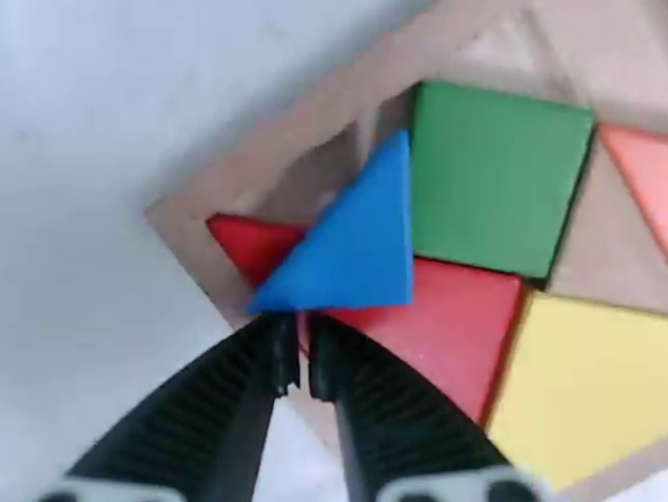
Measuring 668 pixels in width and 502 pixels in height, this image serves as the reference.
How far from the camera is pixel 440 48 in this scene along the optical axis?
4.16 inches

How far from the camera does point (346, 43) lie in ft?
0.37

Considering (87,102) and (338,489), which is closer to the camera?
(87,102)

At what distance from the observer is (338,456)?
0.13m

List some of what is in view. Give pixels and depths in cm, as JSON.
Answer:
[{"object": "green square", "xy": [500, 177], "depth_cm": 11.0}, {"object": "small blue triangle", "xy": [351, 240], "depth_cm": 11.1}]

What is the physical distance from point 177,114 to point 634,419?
0.397 ft

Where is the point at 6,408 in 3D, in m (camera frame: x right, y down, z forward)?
(-0.079, 0.038, 0.134)

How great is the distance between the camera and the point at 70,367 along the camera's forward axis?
0.13 metres

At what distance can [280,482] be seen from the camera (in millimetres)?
142

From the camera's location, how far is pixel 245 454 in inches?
3.93

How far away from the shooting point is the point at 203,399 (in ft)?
0.32

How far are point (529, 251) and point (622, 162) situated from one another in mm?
24

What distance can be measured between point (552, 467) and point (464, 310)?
45 mm

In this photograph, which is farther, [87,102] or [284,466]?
[284,466]

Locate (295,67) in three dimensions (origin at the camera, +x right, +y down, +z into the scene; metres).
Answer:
(-0.008, -0.037, 0.113)

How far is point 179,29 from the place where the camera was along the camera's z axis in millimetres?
110

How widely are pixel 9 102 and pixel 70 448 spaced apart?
0.271ft
